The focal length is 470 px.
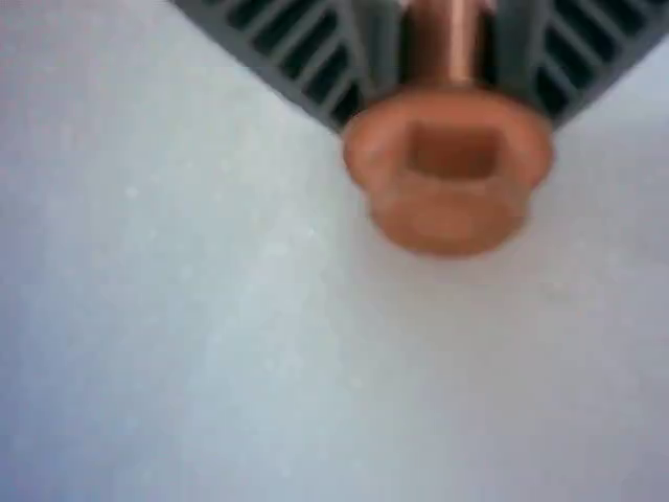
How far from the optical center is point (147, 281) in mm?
138

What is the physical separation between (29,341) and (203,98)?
0.093m

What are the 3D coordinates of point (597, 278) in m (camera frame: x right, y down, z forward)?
(0.077, 0.008, 0.140)

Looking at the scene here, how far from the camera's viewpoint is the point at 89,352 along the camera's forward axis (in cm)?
14.7

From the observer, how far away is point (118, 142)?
12.3 centimetres

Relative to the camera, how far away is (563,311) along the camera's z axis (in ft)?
0.469

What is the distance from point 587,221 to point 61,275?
0.151 m

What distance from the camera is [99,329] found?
14.4cm

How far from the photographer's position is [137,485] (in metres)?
0.165

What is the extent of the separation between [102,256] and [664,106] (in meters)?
0.157

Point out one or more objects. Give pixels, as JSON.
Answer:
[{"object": "bolt", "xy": [448, 168]}]

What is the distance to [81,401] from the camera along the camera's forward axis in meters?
0.153

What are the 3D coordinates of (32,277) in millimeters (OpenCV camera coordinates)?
(-88, 8, 138)

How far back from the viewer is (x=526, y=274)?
0.139 m

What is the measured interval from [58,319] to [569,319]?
0.507ft
